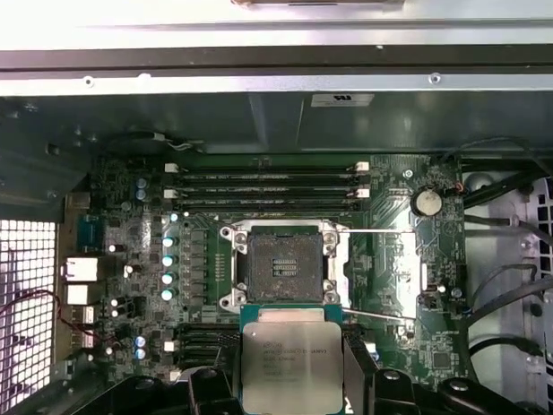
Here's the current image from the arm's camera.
**Question:** Please tell me whether pixel (348, 293) or the cpu at pixel (290, 367) is farther from the camera.
**Answer:** Pixel (348, 293)

**Question:** Distance of the cover at pixel (341, 269) from the lens? Round it.
**Answer:** 27 centimetres

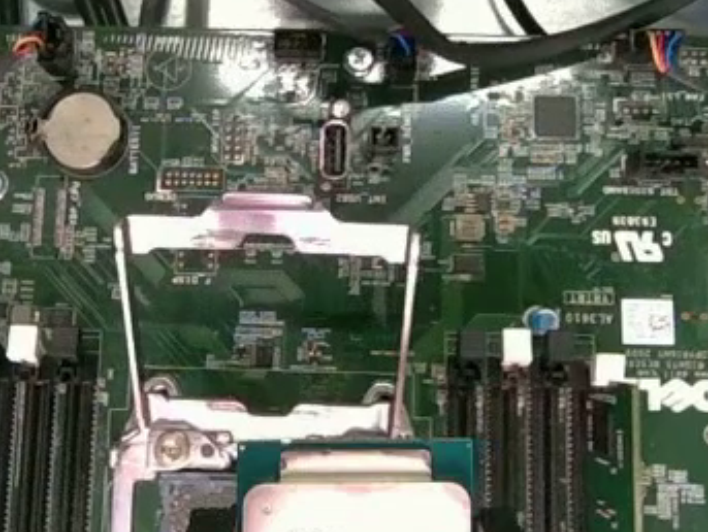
**Question:** Distance of the cover at pixel (267, 242) from the lens? Round it.
**Answer:** 21 centimetres

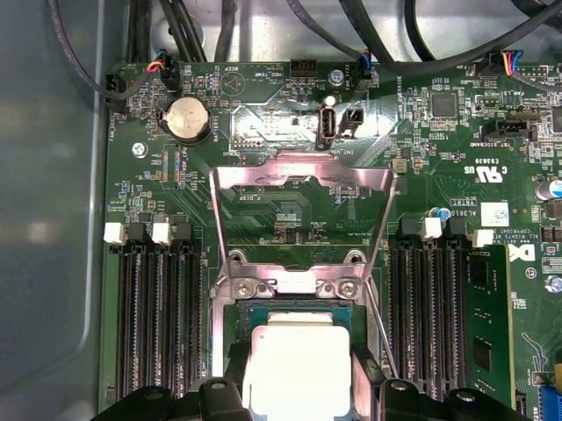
**Question:** Distance of pixel (192, 403) from the lens? Round it.
**Answer:** 10 centimetres

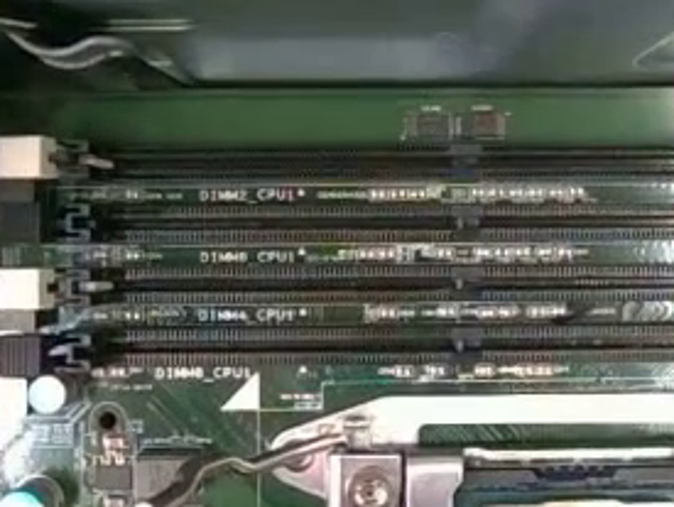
**Question:** Distance of pixel (67, 199) from the lens? Round it.
**Answer:** 16 centimetres

